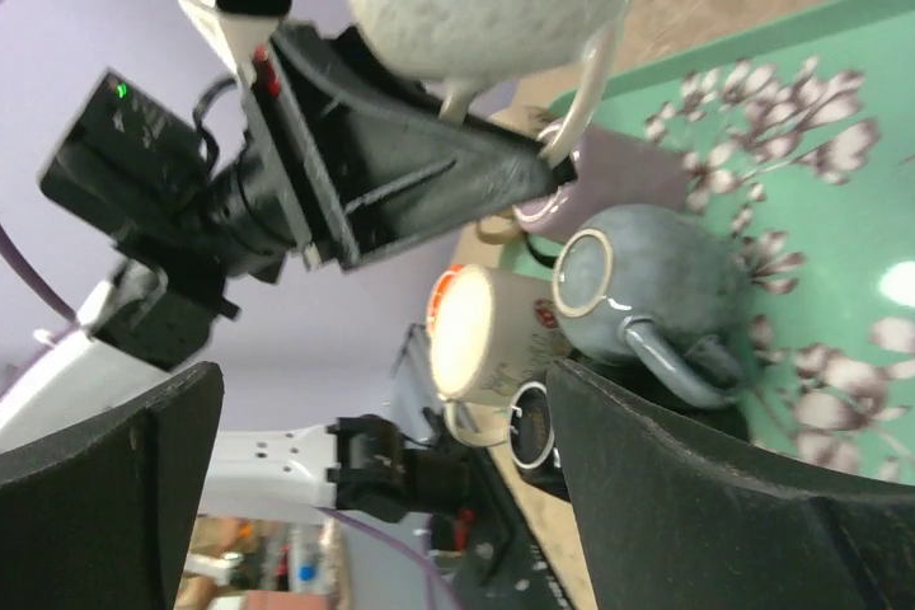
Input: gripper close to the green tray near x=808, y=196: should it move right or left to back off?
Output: left
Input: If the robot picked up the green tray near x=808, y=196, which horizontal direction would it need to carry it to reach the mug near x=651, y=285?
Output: left
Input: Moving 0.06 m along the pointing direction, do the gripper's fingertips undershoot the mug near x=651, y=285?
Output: Yes
